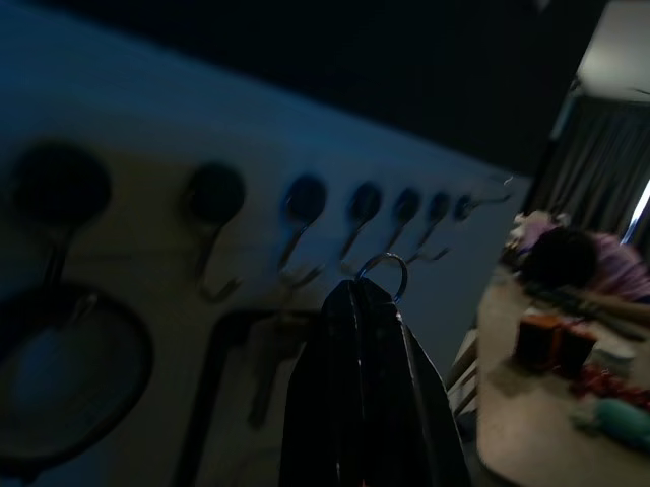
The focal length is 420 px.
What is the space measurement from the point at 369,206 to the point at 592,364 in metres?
0.899

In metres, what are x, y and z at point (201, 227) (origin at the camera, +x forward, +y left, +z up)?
(0.124, 0.038, 0.005)

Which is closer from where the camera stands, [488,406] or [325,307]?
[325,307]

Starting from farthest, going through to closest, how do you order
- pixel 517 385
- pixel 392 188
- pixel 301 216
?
pixel 517 385, pixel 392 188, pixel 301 216

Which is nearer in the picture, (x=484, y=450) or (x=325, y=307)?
(x=325, y=307)

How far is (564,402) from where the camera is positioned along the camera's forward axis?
0.699m

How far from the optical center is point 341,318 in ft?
0.296

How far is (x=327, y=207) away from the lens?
0.552ft

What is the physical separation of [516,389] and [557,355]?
0.175 m

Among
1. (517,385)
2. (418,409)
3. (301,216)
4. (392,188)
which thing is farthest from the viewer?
(517,385)

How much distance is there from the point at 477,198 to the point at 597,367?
0.766 m

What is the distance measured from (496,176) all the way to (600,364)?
0.777 metres

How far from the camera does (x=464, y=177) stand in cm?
26.6

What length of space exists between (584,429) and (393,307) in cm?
70.8

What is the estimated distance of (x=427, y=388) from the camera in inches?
2.92

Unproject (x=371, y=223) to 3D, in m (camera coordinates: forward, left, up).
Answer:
(0.200, -0.020, 0.009)

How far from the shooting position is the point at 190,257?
4.89 inches

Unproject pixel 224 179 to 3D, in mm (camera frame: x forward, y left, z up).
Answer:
(124, 31, 19)

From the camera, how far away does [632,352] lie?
963mm

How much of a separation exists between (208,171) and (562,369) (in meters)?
0.881

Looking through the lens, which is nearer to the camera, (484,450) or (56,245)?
(56,245)

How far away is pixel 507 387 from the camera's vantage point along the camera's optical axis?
2.274 ft

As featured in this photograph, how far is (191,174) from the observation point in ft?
0.379
